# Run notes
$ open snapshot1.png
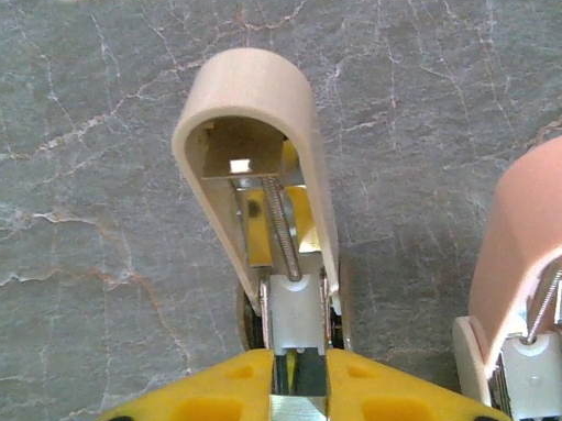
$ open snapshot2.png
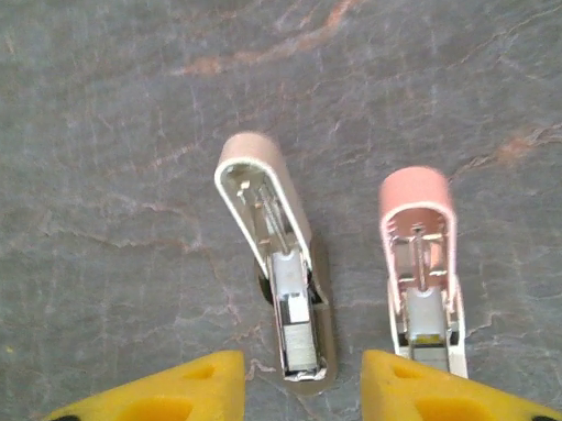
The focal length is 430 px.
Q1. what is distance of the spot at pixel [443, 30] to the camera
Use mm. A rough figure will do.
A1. 205

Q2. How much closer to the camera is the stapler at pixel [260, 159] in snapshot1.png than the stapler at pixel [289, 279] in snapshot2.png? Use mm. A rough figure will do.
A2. 114

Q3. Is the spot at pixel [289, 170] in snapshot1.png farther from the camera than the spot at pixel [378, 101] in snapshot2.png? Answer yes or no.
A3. No

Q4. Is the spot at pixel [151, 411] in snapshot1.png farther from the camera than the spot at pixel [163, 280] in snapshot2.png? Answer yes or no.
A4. No

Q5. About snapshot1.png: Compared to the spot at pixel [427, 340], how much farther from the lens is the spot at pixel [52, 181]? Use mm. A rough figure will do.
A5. 32

